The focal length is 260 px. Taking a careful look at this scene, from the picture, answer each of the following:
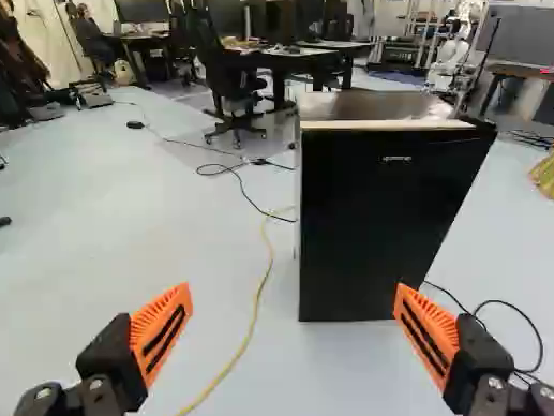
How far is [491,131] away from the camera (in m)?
0.577

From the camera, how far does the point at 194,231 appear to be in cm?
156.0

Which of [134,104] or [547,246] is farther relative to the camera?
[134,104]

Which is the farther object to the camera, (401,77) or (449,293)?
(401,77)

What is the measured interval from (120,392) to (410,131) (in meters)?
0.663

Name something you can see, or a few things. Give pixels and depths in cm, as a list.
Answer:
- fridge [315,219]: 72.1 cm
- floor [79,237]: 156.5 cm

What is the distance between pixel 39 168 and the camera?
2434 mm

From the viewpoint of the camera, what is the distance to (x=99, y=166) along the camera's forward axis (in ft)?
7.862

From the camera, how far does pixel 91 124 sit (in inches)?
135.69

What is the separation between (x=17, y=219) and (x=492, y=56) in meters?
4.598

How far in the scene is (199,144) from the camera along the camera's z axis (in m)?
2.723

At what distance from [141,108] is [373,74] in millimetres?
4872

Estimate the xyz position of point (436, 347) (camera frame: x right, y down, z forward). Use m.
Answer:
(0.081, 0.071, 0.117)

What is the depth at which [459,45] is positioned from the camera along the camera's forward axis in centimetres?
246.5

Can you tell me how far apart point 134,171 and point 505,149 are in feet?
11.380

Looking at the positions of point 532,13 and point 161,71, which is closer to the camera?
point 532,13

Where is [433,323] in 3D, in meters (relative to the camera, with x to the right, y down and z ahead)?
(0.083, 0.061, 0.124)

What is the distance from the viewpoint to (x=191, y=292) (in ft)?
3.870
